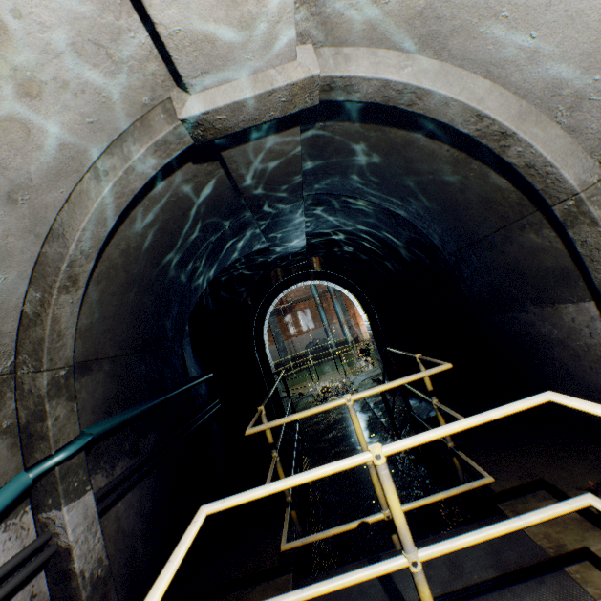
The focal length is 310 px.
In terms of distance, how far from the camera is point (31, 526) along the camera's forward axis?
6.61 ft

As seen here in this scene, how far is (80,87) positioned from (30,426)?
2220 mm

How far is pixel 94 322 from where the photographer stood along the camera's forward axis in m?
2.91

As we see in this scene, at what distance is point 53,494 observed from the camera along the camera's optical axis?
2.05 meters

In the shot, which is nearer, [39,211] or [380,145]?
[39,211]

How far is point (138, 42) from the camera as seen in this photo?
1.83m

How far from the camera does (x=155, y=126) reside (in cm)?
225

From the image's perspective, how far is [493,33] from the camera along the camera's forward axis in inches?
75.5

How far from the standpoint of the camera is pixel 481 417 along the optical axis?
1.47m

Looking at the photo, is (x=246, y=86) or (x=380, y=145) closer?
(x=246, y=86)

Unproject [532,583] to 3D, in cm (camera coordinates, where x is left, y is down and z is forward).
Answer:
(-142, 173, 187)

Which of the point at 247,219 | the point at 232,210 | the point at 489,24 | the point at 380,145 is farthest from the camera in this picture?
the point at 247,219

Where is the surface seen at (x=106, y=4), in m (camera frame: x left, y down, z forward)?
(1.01, -1.54, 1.60)

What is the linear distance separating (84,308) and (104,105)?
1680 millimetres

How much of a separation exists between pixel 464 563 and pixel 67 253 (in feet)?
11.7

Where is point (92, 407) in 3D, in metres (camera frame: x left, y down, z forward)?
(1.90, 0.98, 2.79)

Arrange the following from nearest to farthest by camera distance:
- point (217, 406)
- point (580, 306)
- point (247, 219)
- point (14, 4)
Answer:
point (14, 4) < point (580, 306) < point (247, 219) < point (217, 406)

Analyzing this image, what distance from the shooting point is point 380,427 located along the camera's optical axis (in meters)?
7.44

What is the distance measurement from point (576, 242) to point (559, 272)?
64 cm

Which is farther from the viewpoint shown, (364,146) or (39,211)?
(364,146)

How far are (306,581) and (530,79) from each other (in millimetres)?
4023

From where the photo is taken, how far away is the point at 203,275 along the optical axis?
5221mm

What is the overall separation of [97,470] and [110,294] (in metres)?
1.60
